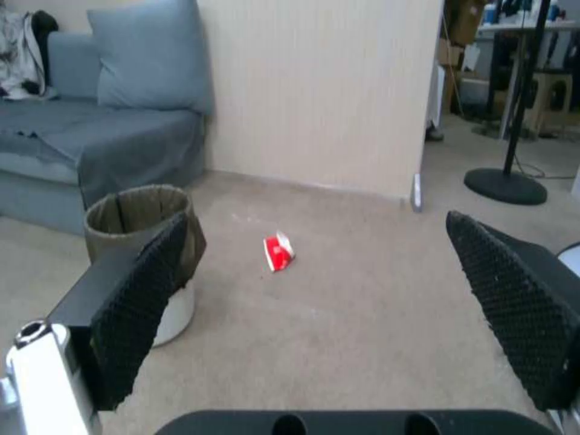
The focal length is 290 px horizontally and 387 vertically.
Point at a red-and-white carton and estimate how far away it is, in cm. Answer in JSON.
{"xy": [278, 252], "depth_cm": 110.0}
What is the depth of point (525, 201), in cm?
156.7
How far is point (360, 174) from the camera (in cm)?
162.6
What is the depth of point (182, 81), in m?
1.61
